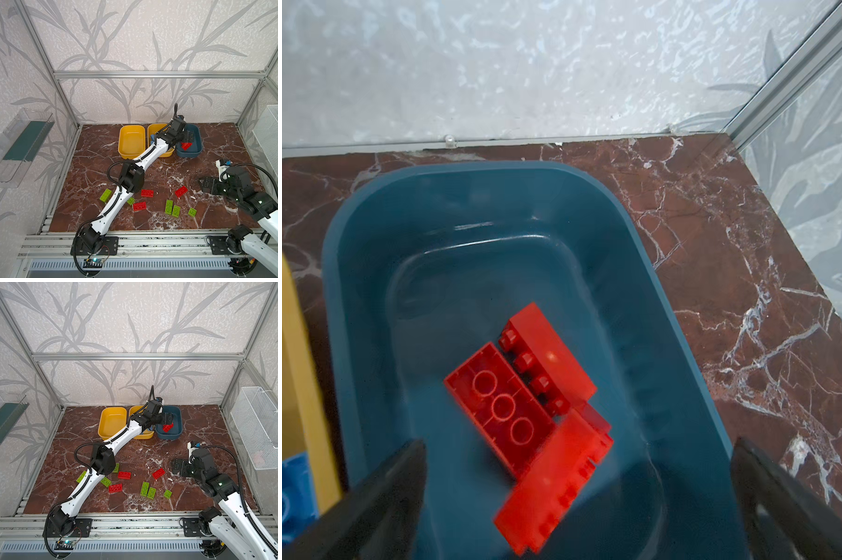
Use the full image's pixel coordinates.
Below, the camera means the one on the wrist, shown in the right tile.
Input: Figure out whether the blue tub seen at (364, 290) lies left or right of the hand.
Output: Left
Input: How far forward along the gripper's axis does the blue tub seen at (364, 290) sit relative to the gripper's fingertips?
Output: 0.082 metres
